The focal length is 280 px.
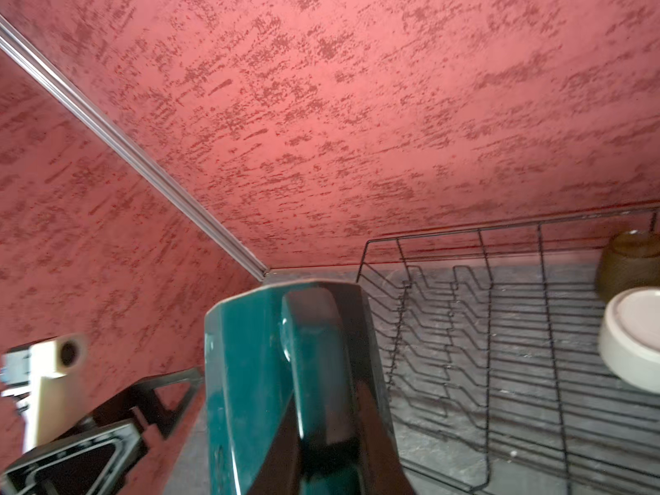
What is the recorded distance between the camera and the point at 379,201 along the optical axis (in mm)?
536

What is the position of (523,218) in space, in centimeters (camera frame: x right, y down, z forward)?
(31.7, -4.5, 46.3)

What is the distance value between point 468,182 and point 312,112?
0.267 metres

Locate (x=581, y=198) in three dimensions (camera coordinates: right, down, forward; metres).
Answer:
(0.361, -0.067, 0.407)

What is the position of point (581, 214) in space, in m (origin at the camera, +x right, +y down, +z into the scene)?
(0.377, -0.047, 0.425)

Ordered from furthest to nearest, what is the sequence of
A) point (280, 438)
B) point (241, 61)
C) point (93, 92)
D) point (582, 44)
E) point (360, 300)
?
1. point (93, 92)
2. point (241, 61)
3. point (582, 44)
4. point (360, 300)
5. point (280, 438)

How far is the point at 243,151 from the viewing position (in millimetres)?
552

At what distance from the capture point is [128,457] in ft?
0.652

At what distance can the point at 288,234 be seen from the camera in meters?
0.742

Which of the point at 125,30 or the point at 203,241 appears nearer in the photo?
the point at 125,30

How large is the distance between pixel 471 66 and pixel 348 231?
1.244 feet

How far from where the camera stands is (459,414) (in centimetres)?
42.5

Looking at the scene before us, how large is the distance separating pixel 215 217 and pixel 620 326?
825mm

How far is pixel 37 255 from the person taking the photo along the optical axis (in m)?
0.529

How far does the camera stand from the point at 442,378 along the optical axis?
46.2cm

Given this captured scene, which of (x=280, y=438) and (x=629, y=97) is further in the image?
(x=629, y=97)

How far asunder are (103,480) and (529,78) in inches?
20.47

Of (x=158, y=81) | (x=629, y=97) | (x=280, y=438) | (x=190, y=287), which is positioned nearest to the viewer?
(x=280, y=438)

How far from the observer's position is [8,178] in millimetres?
504

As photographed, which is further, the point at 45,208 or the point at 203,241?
the point at 203,241

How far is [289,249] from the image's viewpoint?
2.624ft

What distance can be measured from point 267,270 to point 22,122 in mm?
645

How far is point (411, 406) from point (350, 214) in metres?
0.347
